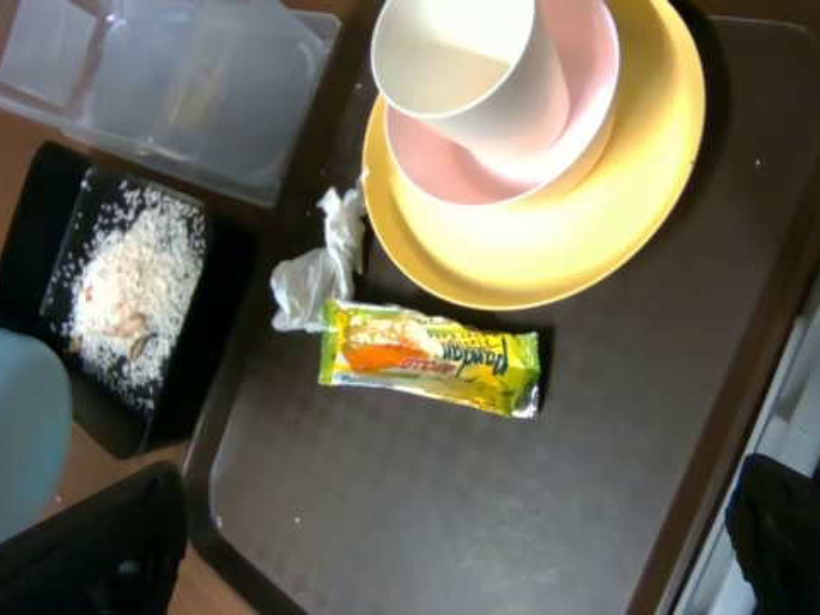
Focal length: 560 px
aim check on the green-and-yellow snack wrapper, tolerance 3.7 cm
no

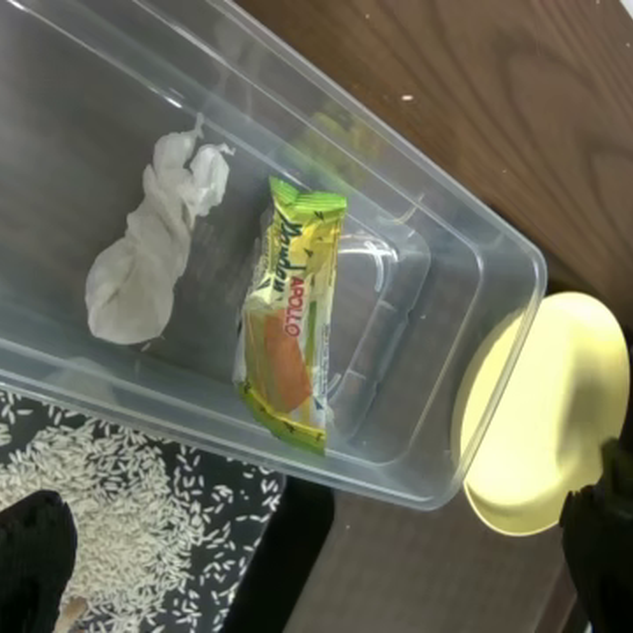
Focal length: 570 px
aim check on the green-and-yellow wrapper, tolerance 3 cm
no

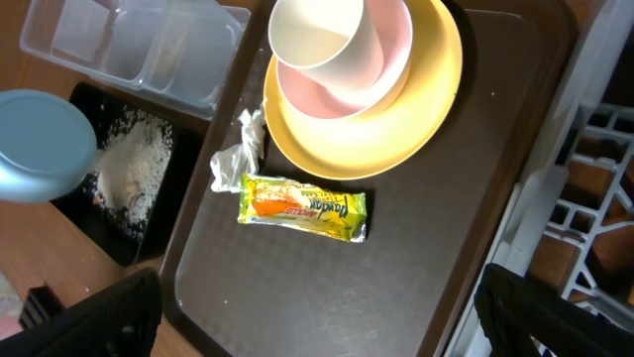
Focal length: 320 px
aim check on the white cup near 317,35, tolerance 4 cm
no

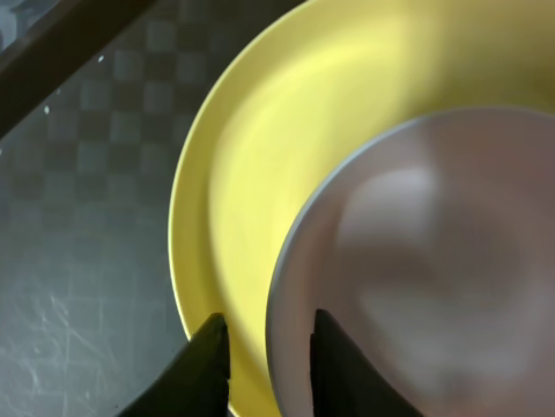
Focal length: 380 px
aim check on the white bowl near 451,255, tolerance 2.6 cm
no

